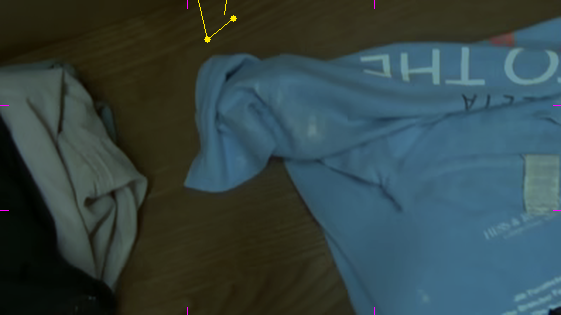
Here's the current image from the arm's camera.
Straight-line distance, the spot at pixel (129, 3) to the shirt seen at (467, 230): 341 millimeters.
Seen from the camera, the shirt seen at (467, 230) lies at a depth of 355 millimeters.
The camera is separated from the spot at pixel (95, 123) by 374 millimeters.
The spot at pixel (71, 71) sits 392 millimeters from the camera.
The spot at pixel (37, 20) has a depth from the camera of 393 millimeters.
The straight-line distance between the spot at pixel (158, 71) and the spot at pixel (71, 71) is 69 millimeters.
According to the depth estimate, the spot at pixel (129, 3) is 406 millimeters from the camera.
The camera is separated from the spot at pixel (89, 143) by 361 millimeters.
